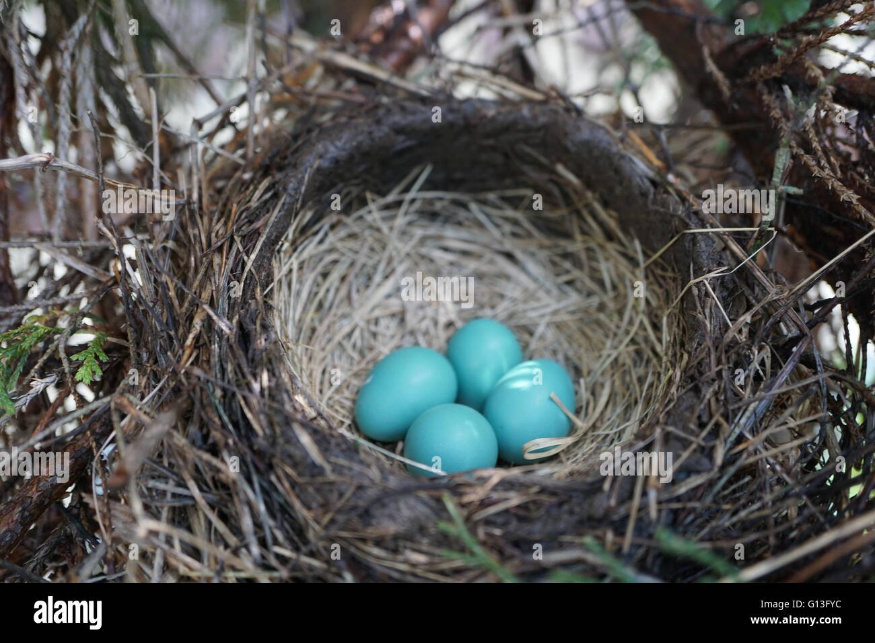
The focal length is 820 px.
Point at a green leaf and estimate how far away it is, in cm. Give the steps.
Location: (91, 360)
Opposite edges: (82, 383), (101, 332)
Apparent span = sqrt((101 - 82)^2 + (383 - 332)^2) = 54 px
Physical span ≈ 1.2 cm
Depth = focal length * physical span / apparent span = 820 * 1.2 / 54 = 18.2 cm
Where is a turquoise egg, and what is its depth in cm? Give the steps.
Location: (528, 407)
Opposite edges: (499, 455), (556, 363)
Apparent span = sqrt((556 - 499)^2 + (455 - 363)^2) = 108 px
Physical span ≈ 2.8 cm
Depth = focal length * physical span / apparent span = 820 * 2.8 / 108 = 21.3 cm
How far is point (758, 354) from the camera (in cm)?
18.5
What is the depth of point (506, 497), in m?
0.17
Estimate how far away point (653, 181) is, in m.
0.22
